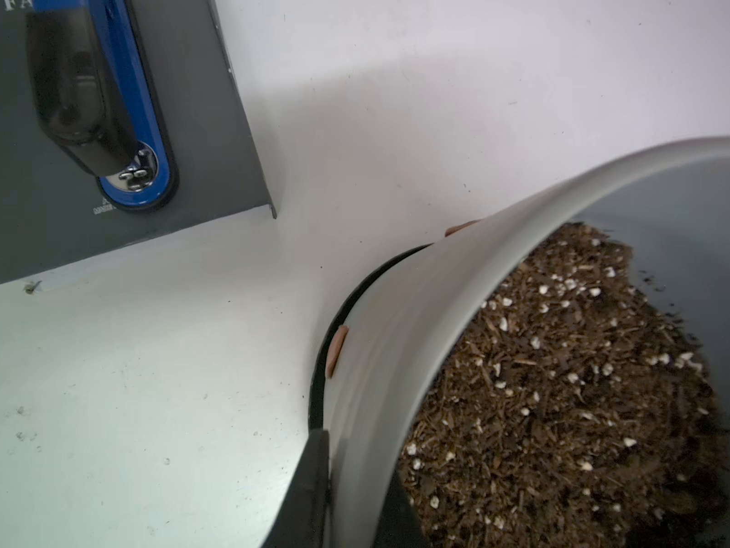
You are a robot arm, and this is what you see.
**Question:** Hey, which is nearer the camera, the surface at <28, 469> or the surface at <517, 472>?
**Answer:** surface at <517, 472>

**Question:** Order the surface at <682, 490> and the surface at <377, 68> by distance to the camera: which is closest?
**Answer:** surface at <682, 490>

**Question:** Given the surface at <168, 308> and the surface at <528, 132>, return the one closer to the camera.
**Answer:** surface at <168, 308>

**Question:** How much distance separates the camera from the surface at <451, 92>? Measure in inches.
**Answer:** 10.2

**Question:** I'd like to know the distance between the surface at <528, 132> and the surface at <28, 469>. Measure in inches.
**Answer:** 17.0

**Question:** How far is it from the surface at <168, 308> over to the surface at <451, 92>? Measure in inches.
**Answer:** 10.7

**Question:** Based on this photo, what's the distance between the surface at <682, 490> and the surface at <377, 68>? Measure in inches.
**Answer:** 11.7

